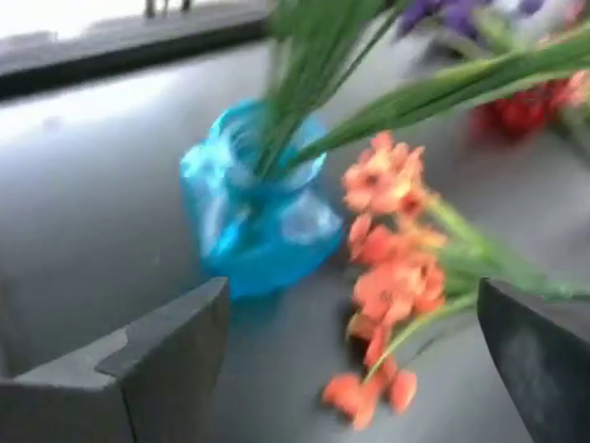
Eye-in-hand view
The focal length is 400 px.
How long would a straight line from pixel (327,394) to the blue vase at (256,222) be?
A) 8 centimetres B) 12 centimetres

B) 12 centimetres

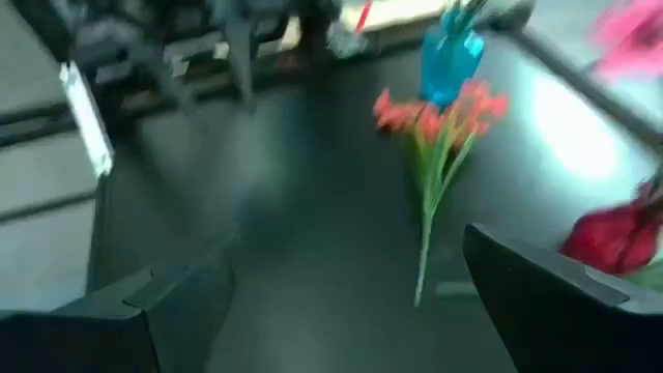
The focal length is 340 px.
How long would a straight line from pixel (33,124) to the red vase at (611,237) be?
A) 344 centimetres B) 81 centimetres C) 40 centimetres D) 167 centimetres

B) 81 centimetres

